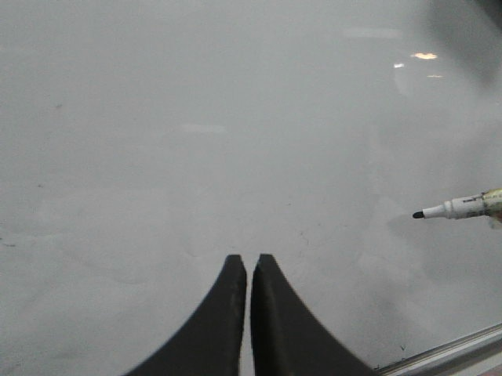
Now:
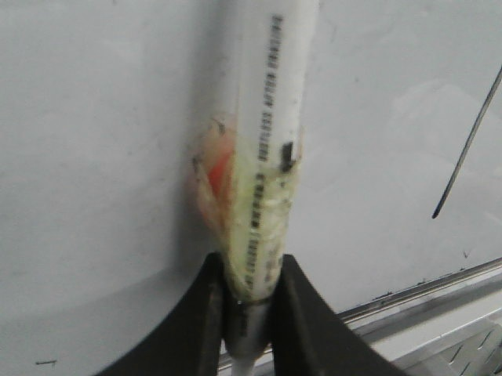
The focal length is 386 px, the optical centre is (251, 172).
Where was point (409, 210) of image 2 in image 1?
[357, 319]
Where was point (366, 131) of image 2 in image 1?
[326, 279]
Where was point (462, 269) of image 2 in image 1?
[403, 358]
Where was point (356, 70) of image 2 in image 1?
[317, 253]
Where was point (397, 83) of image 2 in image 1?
[337, 255]
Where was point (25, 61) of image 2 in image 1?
[198, 270]
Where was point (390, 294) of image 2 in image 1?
out of view
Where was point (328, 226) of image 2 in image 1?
hidden
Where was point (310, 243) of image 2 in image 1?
hidden
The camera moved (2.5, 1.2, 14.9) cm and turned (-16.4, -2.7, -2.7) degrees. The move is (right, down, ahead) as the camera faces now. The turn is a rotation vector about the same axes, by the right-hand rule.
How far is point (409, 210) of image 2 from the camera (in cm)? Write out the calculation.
Same point in image 1: (357, 319)
Lens distortion: small
Corrected for the turn = (357, 319) rotated by (16.4, 2.7, 2.7) degrees = (365, 208)
Disparity in x = 365 - 409 = -44 px
Pixels from centre = 365 - 251 = 114 px
Depth = (focal length * move right - pixels from centre * move ahead) / disparity = (386 * 2.5 - 114 * 14.9) / (-44) = (965 - 1698.6) / (-44) = -733.6 / (-44) = 16.7 cm
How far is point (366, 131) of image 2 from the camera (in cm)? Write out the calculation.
Same point in image 1: (326, 279)
Lens distortion: small
Corrected for the turn = (326, 279) rotated by (16.4, 2.7, 2.7) degrees = (340, 170)
Disparity in y = 170 - 131 = 39 px
Pixels from centre = 170 - 172 = -2 px
Depth = (focal length * move down - pixels from centre * move ahead) / disparity = (386 * 1.2 - (-2) * 14.9) / 39 = (463.2 - (-29.8)) / 39 = 493 / 39 = 12.6 cm
